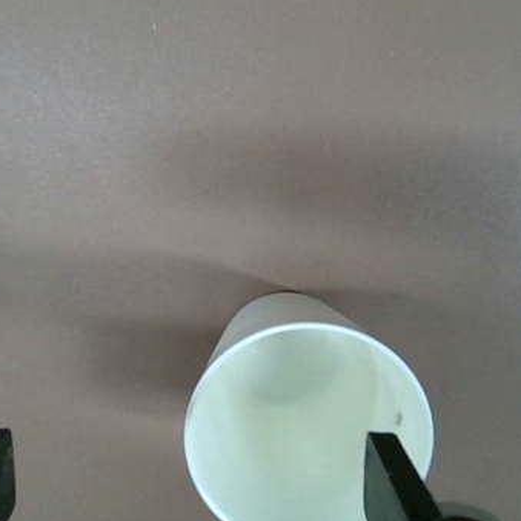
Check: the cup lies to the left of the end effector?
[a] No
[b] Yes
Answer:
[a]
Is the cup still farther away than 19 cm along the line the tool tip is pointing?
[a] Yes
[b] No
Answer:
[b]
